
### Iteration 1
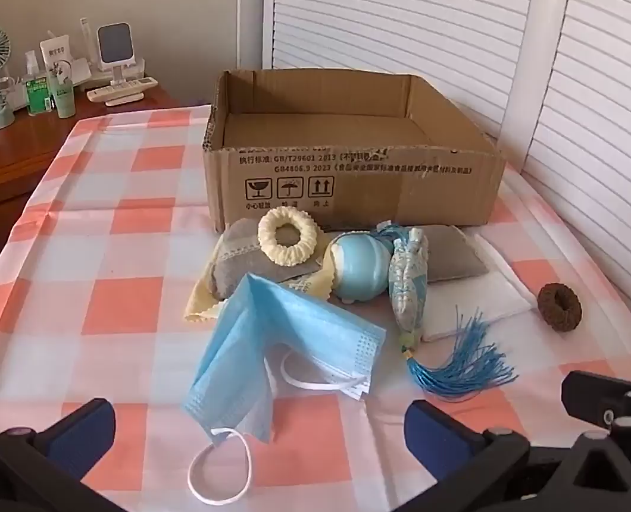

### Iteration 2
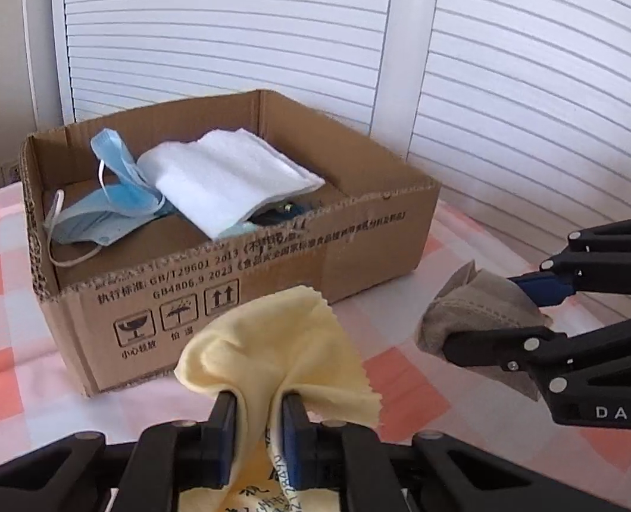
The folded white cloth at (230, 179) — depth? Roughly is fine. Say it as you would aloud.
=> thirty centimetres
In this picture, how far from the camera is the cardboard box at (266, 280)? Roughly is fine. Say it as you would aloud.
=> twenty-four centimetres
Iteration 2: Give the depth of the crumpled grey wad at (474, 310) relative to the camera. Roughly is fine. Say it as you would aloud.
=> twenty centimetres
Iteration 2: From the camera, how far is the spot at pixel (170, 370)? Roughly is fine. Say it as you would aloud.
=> twenty-four centimetres
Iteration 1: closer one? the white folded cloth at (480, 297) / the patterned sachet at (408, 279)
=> the patterned sachet
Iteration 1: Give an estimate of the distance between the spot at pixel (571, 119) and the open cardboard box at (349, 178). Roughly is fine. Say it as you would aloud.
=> thirty-four centimetres
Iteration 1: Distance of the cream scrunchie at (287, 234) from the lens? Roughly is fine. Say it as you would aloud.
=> thirty-three centimetres
